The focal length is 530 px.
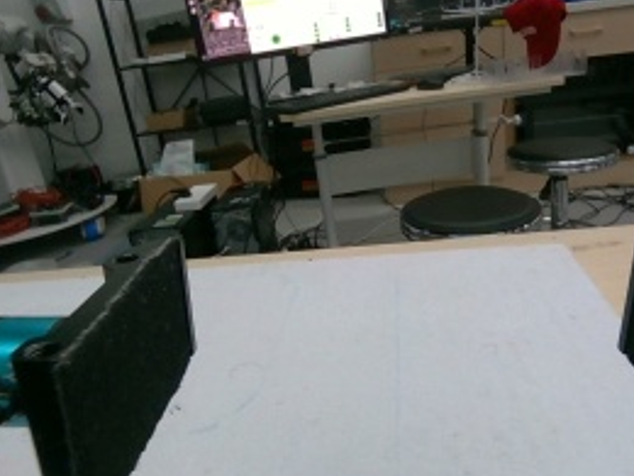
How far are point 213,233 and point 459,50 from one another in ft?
4.71

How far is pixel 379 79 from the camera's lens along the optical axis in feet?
8.14

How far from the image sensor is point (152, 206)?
2.74 meters

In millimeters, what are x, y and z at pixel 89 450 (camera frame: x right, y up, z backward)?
(-28, -27, -68)

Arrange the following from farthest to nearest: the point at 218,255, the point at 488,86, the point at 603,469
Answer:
the point at 218,255
the point at 488,86
the point at 603,469

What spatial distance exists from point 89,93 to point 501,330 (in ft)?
11.37

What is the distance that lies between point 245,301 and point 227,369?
0.275 ft

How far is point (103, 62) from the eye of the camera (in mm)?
3265

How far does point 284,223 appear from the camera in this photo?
2709 mm

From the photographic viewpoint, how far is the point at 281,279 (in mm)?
405

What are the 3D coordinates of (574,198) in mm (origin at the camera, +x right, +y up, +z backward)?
(1225, 185, -2443)

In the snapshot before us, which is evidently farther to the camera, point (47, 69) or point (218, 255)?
point (47, 69)

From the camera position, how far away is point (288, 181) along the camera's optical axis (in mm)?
2991

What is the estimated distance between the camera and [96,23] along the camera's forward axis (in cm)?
320.7

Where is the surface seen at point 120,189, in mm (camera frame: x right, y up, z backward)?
(-1156, 288, -3221)

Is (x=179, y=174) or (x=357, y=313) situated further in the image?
(x=179, y=174)

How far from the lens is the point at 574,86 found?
2440 millimetres

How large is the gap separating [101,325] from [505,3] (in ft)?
5.78

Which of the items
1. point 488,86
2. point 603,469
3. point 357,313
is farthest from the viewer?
point 488,86

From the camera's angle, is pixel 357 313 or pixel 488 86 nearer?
pixel 357 313

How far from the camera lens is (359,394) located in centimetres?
26.0

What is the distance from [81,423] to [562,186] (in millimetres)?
1596

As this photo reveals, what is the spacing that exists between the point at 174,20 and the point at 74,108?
0.79 meters
